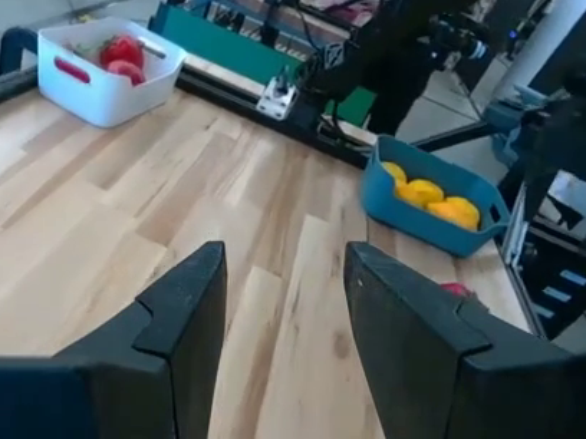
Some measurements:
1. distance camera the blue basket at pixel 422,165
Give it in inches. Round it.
29 inches.
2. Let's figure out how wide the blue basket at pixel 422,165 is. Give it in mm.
205 millimetres.
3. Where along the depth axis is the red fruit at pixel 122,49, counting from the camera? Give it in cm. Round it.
70 centimetres.
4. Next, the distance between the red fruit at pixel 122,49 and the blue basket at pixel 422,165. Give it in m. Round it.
0.50 metres.
